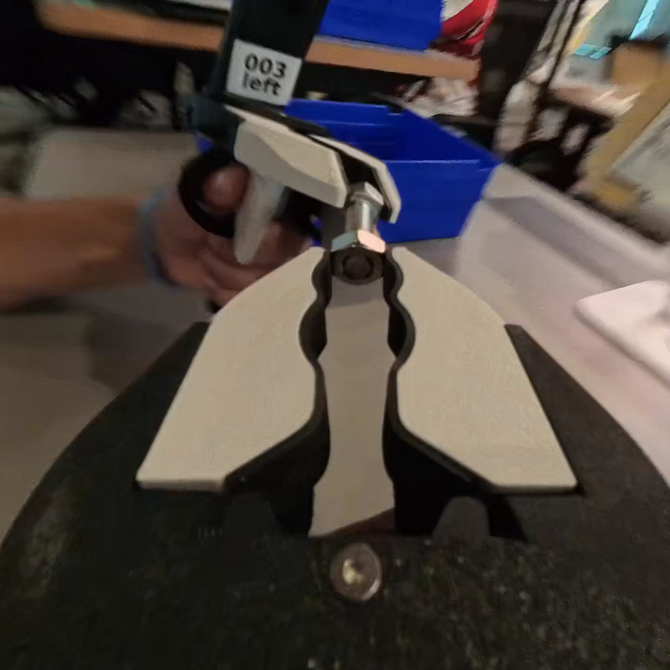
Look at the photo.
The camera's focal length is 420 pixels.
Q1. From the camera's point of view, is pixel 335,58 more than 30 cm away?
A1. yes

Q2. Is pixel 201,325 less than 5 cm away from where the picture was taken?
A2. no

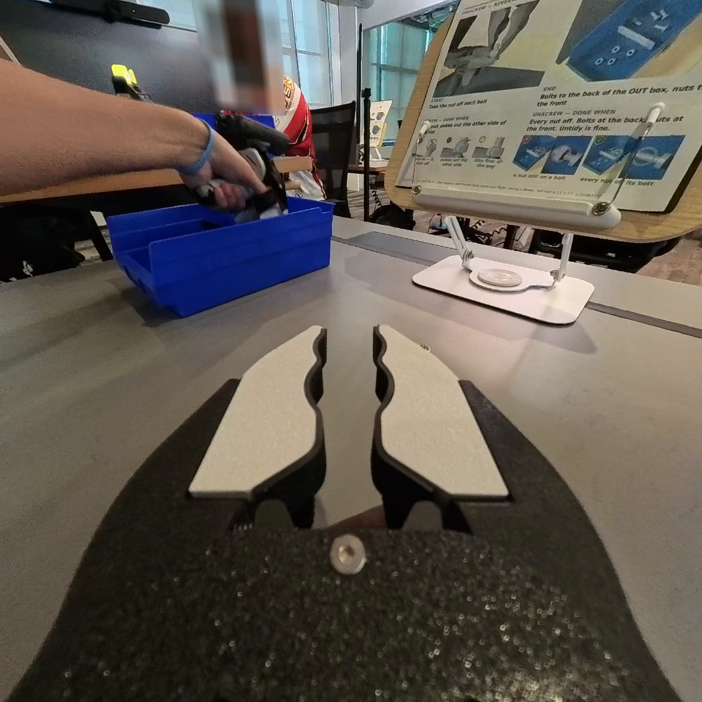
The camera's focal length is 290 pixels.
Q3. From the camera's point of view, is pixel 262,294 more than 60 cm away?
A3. no

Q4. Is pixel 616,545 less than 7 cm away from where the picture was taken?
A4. no

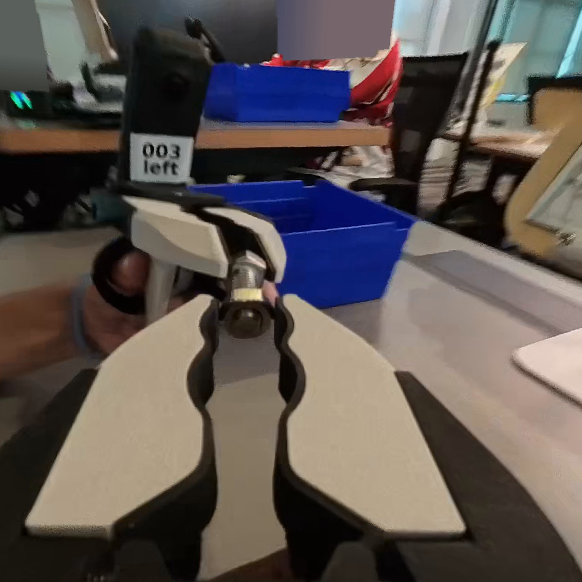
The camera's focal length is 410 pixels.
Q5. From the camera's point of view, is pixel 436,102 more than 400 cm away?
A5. no

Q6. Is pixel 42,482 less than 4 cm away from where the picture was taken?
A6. no

